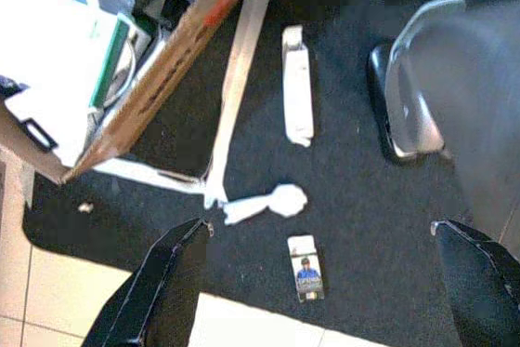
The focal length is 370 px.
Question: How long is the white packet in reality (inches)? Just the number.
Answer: 7.0

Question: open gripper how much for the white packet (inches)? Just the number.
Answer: 1.7

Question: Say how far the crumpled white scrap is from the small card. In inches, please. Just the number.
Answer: 6.1

